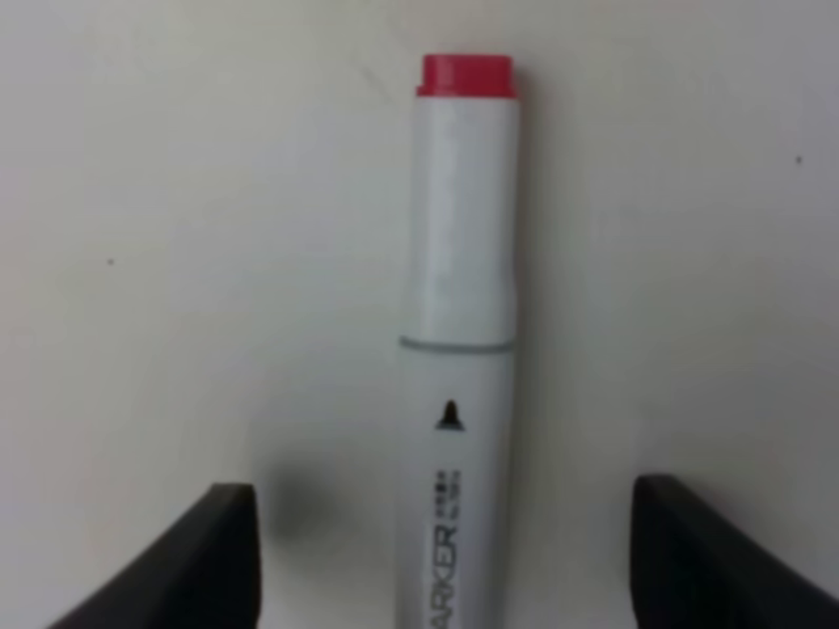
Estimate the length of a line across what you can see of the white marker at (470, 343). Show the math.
Actual size ≈ 1.6 cm
Edge pixels: (399, 340), (516, 345)
Apparent size = √((516 - 399)² + (345 - 340)²) = 117 px
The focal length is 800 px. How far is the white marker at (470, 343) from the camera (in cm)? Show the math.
Distance = focal length · actual size / apparent size = 800 · 1.6 / 117 = 10.9 cm
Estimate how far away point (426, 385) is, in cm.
11.1
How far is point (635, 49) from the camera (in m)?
0.109
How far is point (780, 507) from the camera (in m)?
0.125
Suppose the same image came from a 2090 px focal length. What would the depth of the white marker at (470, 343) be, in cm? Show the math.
Distance = focal length · actual size / apparent size = 2090 · 1.6 / 117 = 28.6 cm
